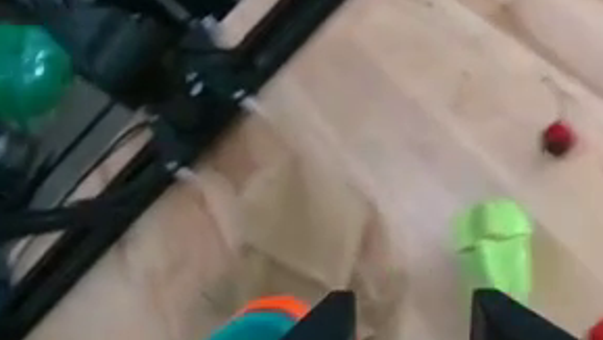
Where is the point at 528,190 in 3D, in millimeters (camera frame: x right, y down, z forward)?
(157, 14, 454)

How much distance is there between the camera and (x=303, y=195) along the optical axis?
0.541 meters

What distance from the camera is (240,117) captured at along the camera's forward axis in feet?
2.455

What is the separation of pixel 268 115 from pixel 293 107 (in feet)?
0.110

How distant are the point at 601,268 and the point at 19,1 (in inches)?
13.91

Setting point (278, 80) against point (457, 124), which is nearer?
point (457, 124)

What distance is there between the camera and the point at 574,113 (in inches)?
18.11

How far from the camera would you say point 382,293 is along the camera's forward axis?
49.2 centimetres

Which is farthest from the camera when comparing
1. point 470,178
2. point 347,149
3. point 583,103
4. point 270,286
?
point 347,149

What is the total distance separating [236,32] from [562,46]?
1.469ft

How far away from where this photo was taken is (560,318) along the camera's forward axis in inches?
15.50

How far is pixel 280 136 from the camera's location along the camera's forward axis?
0.680 m

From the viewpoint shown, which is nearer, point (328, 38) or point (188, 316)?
point (188, 316)

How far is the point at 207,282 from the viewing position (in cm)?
63.0

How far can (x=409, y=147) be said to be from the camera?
0.551 meters

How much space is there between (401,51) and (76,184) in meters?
0.508

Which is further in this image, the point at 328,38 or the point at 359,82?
the point at 328,38

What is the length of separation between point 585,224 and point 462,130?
13.8cm

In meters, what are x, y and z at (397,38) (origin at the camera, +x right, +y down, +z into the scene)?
(0.091, -0.123, 0.635)

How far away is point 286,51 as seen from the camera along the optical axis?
29.24 inches

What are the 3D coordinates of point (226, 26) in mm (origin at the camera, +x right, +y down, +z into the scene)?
(-92, -181, 877)

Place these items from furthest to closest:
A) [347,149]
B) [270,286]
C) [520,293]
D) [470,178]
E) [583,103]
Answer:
1. [347,149]
2. [270,286]
3. [470,178]
4. [583,103]
5. [520,293]

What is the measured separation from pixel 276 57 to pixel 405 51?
17.5 centimetres
